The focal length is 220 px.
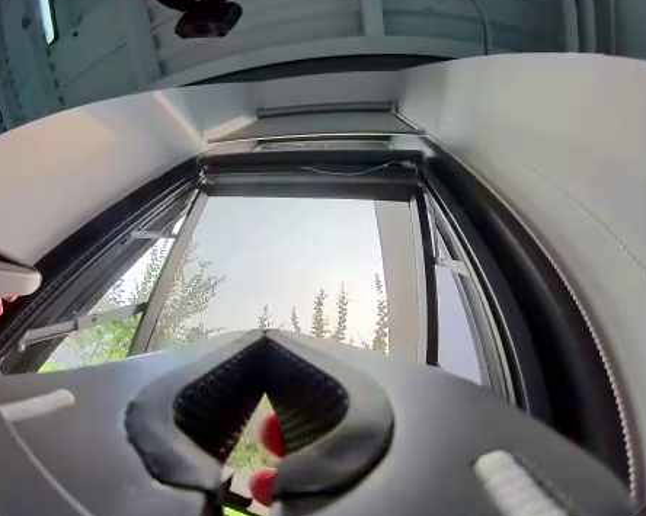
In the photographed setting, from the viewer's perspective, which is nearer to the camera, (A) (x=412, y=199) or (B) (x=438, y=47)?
(A) (x=412, y=199)

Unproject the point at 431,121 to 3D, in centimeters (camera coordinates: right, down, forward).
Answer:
(34.9, -39.1, 59.4)

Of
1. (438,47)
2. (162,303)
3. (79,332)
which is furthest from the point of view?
(438,47)

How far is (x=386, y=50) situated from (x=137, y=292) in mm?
1547

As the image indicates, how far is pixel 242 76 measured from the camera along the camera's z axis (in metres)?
1.054

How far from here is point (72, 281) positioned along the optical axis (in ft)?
0.811

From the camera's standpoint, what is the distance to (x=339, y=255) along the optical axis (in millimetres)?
562

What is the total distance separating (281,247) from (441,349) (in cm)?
42.1

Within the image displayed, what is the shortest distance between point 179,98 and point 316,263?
64.3cm

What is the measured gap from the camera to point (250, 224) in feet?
1.984

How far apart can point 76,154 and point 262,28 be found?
148.4 centimetres

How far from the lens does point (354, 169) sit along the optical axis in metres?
0.577

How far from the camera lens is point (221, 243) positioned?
22.81 inches

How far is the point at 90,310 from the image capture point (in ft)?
1.028

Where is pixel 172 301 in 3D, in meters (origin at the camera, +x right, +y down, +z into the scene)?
(-0.390, 0.130, 0.504)

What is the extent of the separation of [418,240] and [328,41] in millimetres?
1181

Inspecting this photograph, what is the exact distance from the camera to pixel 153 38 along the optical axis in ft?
2.915

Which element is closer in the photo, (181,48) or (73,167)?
(73,167)

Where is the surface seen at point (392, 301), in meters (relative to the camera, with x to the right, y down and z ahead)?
(0.157, 0.099, 0.518)

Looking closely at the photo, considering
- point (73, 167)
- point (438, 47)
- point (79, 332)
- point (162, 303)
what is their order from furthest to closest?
1. point (438, 47)
2. point (162, 303)
3. point (79, 332)
4. point (73, 167)

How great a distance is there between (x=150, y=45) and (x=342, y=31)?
1.523 m

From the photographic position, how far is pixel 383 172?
571mm
